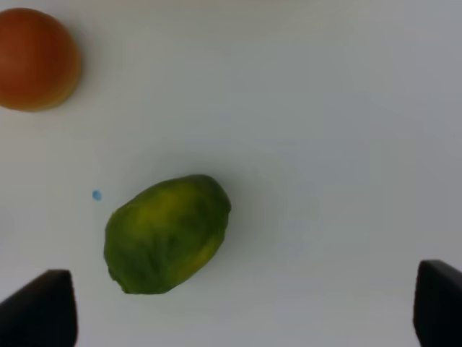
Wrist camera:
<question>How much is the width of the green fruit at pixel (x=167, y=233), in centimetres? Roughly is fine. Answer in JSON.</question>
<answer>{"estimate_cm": 6}</answer>
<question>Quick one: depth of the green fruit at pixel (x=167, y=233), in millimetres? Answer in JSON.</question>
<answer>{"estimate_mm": 252}</answer>
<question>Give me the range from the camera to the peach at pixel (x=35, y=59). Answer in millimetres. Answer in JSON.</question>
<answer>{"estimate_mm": 277}</answer>
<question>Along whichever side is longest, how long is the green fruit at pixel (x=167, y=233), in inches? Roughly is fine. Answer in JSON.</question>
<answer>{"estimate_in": 3}</answer>
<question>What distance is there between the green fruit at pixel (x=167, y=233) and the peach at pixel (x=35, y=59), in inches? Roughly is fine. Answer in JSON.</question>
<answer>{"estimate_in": 6}</answer>
